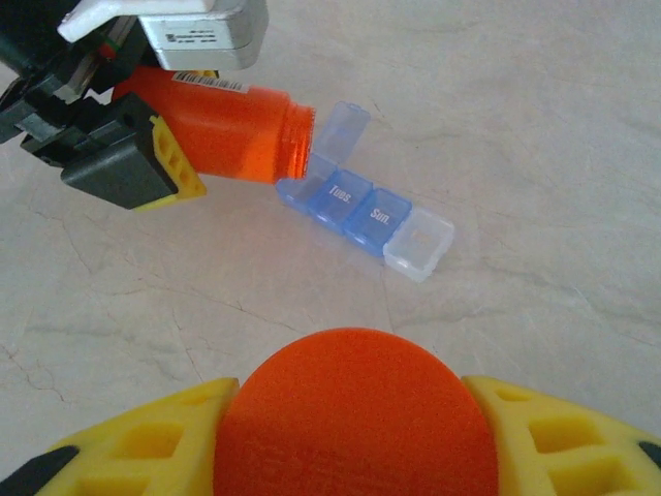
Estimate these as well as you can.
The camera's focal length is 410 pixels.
### how far away is the surface at 300,295 from the round orange cap @ 357,372
Give it in cm. Tell me briefly.
Roughly 18.1 cm.

### Distance to the surface at 358,326 exceeds distance to the orange bottle @ 232,129 by how much? Give it in cm. Tell me briefly.
About 3.2 cm.

### How far is the orange bottle @ 232,129 located from the table @ 537,125? Give it in cm. Answer in a sentence.
It's about 22.7 cm.

### Which has the lower depth value, the round orange cap @ 357,372 or the table @ 537,125? Tell me briefly.
Closer: the round orange cap

### I'd like the distance from the camera to the surface at 615,251. Give it in cm. Tell me briefly.
Roughly 24.4 cm from the viewpoint.

### Say which is nearer to the lens: the surface at 385,441 or the pill box @ 368,213. Tell me briefly.
Closer: the surface at 385,441

### How much more distant from the viewpoint is the surface at 224,231 than the surface at 62,131? Give it in cm. Tell me briefly.
By about 10.7 cm.

### How far back from the lens is the surface at 300,295? Give it in cm. Tell me briefly.
Around 25.2 cm.

